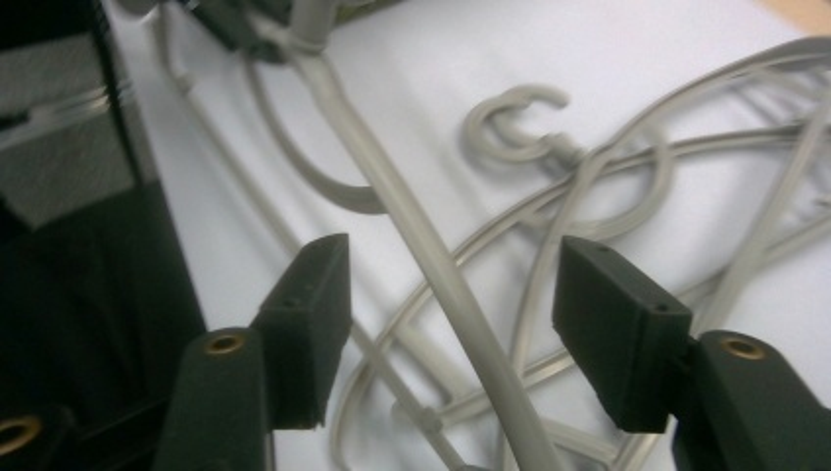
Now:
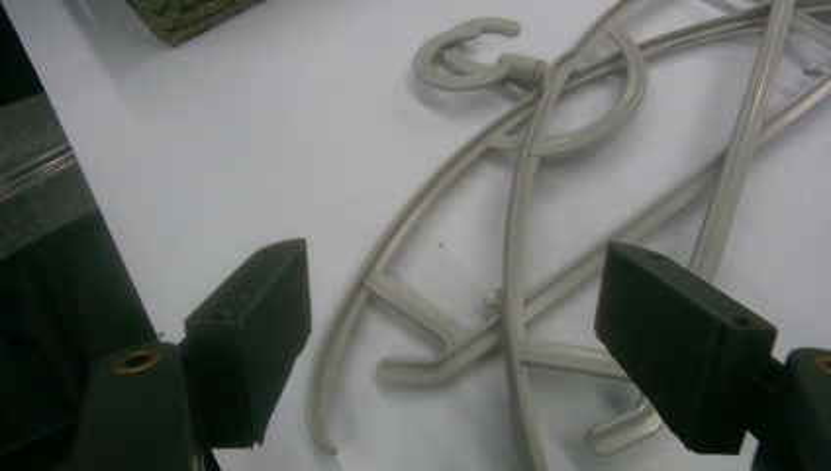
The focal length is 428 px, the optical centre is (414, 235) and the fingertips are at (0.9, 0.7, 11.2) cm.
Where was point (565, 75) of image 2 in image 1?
[601, 164]
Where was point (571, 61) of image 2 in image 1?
[608, 152]
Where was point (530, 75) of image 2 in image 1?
[568, 158]
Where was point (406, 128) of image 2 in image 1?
[449, 186]
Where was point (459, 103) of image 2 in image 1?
[501, 169]
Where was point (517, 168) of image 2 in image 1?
[542, 244]
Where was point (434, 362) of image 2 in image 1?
[438, 412]
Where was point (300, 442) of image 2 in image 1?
[322, 458]
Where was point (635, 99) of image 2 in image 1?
[662, 195]
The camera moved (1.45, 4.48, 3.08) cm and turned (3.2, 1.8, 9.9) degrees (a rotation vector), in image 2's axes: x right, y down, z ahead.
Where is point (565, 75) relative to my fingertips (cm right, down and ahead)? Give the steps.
Match in image 1: (601, 164)
Lens distortion: small
Without the rotation = (601, 164) rotated by (-3.2, -1.8, -9.9) degrees = (571, 160)
Parallax in y = 160 - 75 = 85 px
Pixels from centre = 160 - 235 = -75 px
Depth = (focal length * move down - pixels from centre * move ahead) / parallax = (428 * 4.48 - (-75) * 3.08) / 85 = (1917.44 - (-231)) / 85 = 2148.44 / 85 = 25.3 cm
Right of the camera = (x - centre x) * depth / focal length = (565 - 414) * 25.3 / 428 = 8.9 cm
Down from the camera = (y - centre y) * depth / focal length = (75 - 235) * 25.3 / 428 = -9.5 cm
From the fingertips = (right, down, depth) - fingertips = (8.9, -9.5, 25.3) - (0.9, 0.7, 11.2) = (8.0, -10.2, 14.1) cm
Between the fingers? no
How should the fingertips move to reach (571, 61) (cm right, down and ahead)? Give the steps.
Match in image 1: (608, 152)
Lens distortion: small
Without the rotation = (608, 152) rotated by (-3.2, -1.8, -9.9) degrees = (575, 147)
Parallax in y = 147 - 61 = 86 px
Pixels from centre = 147 - 235 = -88 px
Depth = (focal length * move down - pixels from centre * move ahead) / parallax = (428 * 4.48 - (-88) * 3.08) / 86 = (1917.44 - (-271.04)) / 86 = 2188.48 / 86 = 25.4 cm
Right of the camera = (x - centre x) * depth / focal length = (571 - 414) * 25.4 / 428 = 9.3 cm
Down from the camera = (y - centre y) * depth / focal length = (61 - 235) * 25.4 / 428 = -10.3 cm
From the fingertips = (right, down, depth) - fingertips = (9.3, -10.3, 25.4) - (0.9, 0.7, 11.2) = (8.4, -11.0, 14.2) cm
Between the fingers? no
